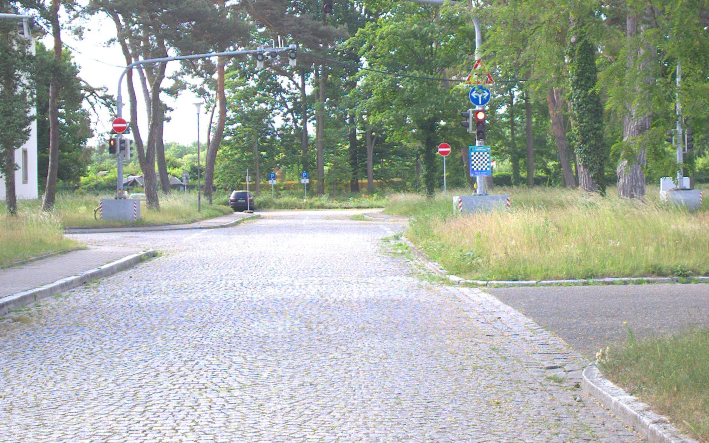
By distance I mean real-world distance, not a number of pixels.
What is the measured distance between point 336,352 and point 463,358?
1.18 meters

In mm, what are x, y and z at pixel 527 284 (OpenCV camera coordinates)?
(2620, 954, 22703)

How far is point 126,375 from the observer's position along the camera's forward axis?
39.5 ft

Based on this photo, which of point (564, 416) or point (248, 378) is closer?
point (564, 416)

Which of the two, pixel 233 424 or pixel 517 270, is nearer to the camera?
pixel 233 424

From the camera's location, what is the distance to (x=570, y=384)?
11.8 m

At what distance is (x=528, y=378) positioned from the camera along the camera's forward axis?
473 inches

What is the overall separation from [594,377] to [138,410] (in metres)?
3.97

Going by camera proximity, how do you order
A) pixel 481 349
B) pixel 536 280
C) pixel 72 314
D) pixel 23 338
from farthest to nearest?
pixel 536 280 > pixel 72 314 > pixel 23 338 > pixel 481 349

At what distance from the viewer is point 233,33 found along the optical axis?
63571 millimetres

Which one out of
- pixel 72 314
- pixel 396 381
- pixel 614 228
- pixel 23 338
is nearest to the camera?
pixel 396 381

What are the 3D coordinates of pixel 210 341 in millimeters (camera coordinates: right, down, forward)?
(-1393, 1152, 14410)

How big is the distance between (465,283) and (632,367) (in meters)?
12.2

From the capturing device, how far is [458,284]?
23.5 metres

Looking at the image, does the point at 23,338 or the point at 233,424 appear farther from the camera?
the point at 23,338

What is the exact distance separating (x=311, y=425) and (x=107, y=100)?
177 ft

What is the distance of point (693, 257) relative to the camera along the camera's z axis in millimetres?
23162

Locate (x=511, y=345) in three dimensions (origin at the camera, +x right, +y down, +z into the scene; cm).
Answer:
(153, 121, 1467)

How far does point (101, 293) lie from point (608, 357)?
10.0 meters

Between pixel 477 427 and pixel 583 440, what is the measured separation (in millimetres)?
691

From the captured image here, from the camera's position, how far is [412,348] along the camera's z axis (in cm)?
1386

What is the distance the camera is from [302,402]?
10.4m

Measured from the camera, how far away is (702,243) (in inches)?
947
